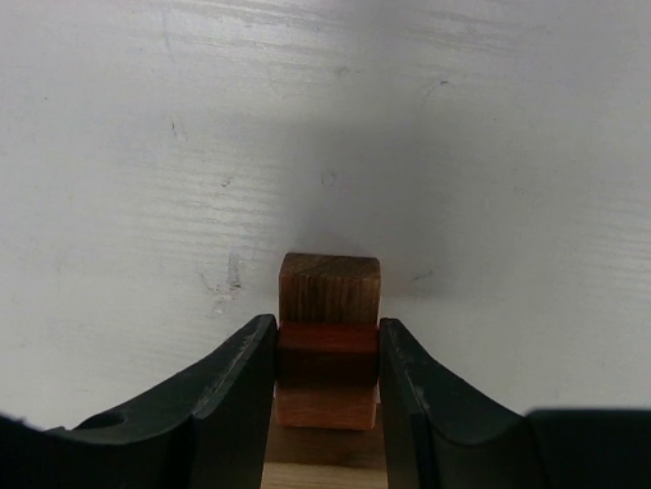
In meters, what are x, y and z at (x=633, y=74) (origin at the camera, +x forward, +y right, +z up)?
(0.129, 0.081, 0.044)

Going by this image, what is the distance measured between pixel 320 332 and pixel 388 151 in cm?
5.5

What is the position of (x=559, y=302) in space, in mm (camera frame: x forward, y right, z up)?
(158, 76, -19)

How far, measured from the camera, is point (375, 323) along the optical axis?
0.148m

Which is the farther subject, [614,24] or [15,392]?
[15,392]

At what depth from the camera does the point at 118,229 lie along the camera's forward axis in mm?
158

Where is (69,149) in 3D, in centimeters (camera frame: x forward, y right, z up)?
(14.9, -7.4, 2.7)

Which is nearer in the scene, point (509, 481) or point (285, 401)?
point (509, 481)

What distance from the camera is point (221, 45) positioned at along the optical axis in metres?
0.134

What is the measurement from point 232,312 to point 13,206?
74 mm

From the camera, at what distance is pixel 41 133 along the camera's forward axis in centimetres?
14.7

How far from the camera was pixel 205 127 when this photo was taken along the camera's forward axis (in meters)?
0.143

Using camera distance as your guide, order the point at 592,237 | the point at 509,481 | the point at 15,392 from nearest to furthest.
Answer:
1. the point at 509,481
2. the point at 592,237
3. the point at 15,392

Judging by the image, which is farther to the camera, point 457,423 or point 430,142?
point 430,142

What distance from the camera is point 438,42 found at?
0.130 metres

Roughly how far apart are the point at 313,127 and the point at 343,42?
0.023 metres

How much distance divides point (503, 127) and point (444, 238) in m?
0.036

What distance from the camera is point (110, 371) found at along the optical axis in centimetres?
18.2

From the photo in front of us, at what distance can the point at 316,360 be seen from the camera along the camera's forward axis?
14.1 centimetres

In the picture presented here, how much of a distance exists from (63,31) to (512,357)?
0.166 metres

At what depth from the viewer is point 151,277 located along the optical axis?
16.4cm

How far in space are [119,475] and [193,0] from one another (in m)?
0.118

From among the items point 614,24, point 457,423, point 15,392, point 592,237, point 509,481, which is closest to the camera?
point 509,481
